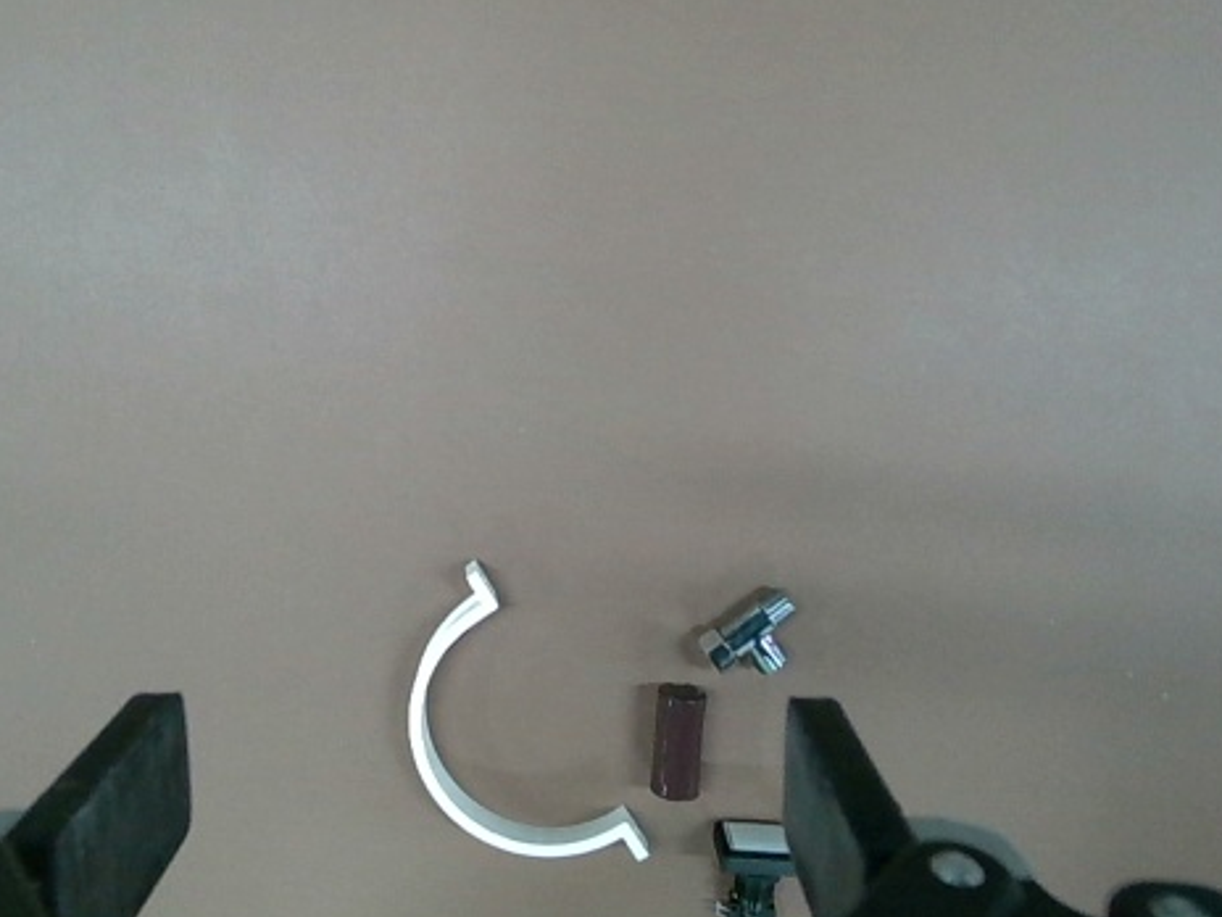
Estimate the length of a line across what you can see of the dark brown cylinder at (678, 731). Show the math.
Physical size ≈ 6.7 cm
Edges: (674, 800), (682, 687)
Size in pixels = √((682 - 674)² + (800 - 687)²) = 113 px
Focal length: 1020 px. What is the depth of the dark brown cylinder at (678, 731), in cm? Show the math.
Depth = focal length · physical size / size in pixels = 1020 · 6.7 / 113 = 60.5 cm
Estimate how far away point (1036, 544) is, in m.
0.62
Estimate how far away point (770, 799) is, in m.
0.62
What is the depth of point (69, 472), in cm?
60.5
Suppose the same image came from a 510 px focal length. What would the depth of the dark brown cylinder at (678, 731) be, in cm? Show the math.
Depth = focal length · physical size / size in pixels = 510 · 6.7 / 113 = 30.2 cm
